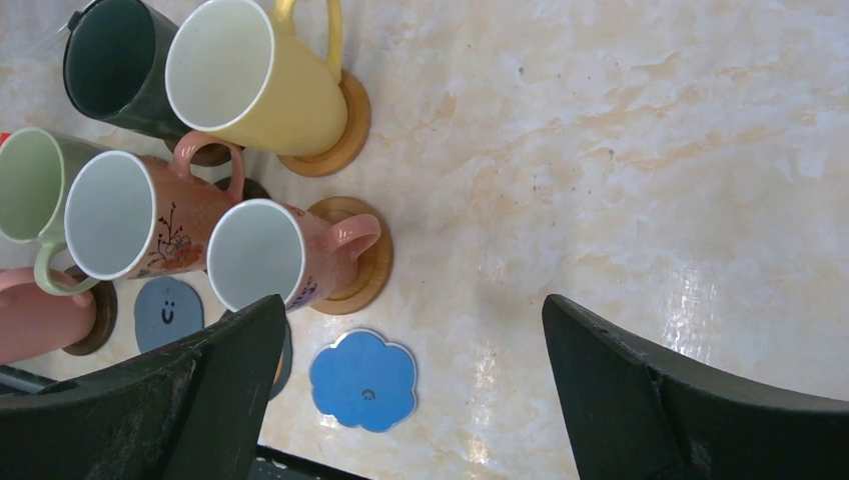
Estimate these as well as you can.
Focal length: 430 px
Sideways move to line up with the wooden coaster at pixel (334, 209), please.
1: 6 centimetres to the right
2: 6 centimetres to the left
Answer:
2
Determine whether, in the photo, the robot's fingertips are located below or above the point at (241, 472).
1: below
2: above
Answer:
2
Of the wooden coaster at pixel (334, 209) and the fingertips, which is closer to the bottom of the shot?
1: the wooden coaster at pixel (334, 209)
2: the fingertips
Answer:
2
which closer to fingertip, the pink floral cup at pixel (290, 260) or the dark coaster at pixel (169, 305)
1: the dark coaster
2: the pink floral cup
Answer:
2
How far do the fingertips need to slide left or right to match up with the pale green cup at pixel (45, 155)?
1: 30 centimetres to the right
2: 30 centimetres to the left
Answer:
2
